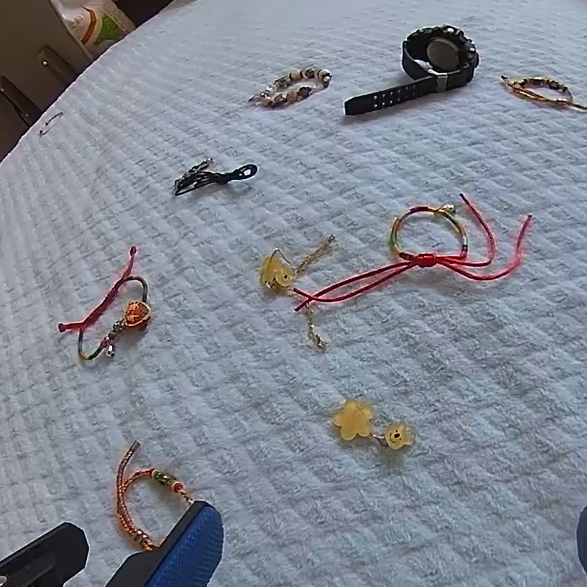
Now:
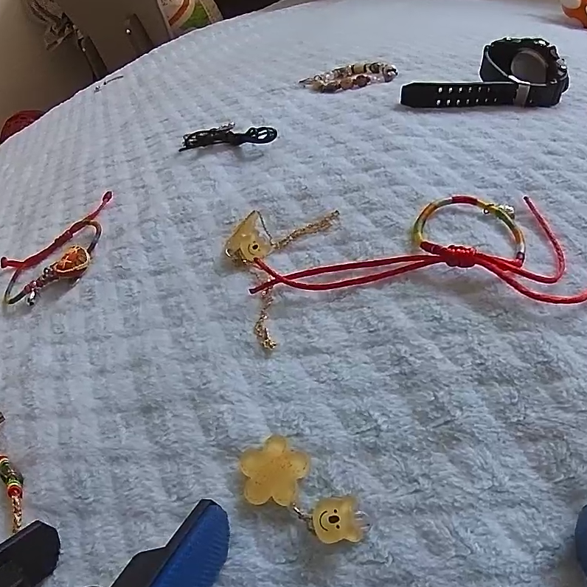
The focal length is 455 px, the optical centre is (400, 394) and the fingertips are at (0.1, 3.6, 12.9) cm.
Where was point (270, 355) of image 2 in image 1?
[325, 350]
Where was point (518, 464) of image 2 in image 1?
[487, 382]
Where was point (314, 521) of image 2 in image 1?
[385, 438]
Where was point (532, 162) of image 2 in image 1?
[461, 157]
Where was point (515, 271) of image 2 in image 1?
[462, 263]
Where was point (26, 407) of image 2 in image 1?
[156, 430]
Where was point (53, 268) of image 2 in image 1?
[122, 323]
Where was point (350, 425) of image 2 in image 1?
[389, 382]
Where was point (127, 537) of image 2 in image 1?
[275, 484]
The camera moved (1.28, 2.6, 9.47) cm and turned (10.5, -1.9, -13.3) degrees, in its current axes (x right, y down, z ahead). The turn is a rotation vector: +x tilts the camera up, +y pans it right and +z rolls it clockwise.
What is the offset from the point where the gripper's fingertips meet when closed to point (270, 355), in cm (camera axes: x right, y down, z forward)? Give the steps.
In image 1: (325, 350)
Lens distortion: small
Corrected for the turn = (325, 350) rotated by (-10.5, 1.9, 13.3) degrees = (343, 419)
Parallax in x = 343 - 270 = 73 px
Pixels from centre = 343 - 400 = -57 px
Depth = (focal length * move right - pixels from centre * move ahead) / parallax = (455 * 1.28 - (-57) * 9.47) / 73 = (582.4 - (-539.79)) / 73 = 1122.19 / 73 = 15.4 cm
Right of the camera = (x - centre x) * depth / focal length = (270 - 400) * 15.4 / 455 = -4.4 cm
Down from the camera = (y - centre y) * depth / focal length = (355 - 394) * 15.4 / 455 = -1.3 cm
From the fingertips = (right, down, depth) - fingertips = (-4.4, -1.3, 15.4) - (0.1, 3.6, 12.9) = (-4.5, -4.9, 2.5) cm
Between the fingers? no
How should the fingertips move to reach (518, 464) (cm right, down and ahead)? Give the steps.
In image 1: (487, 382)
Lens distortion: small
Corrected for the turn = (487, 382) rotated by (-10.5, 1.9, 13.3) degrees = (495, 488)
Parallax in y = 488 - 464 = 24 px
Pixels from centre = 488 - 394 = 94 px
Depth = (focal length * move down - pixels from centre * move ahead) / parallax = (455 * 2.6 - 94 * 9.47) / 24 = (1183 - 890.18) / 24 = 292.82 / 24 = 12.2 cm
Right of the camera ≈ 3.3 cm
Down from the camera ≈ 1.9 cm
From the fingertips = (right, down, depth) - fingertips = (3.3, 1.9, 12.2) - (0.1, 3.6, 12.9) = (3.2, -1.7, -0.7) cm
Between the fingers? no
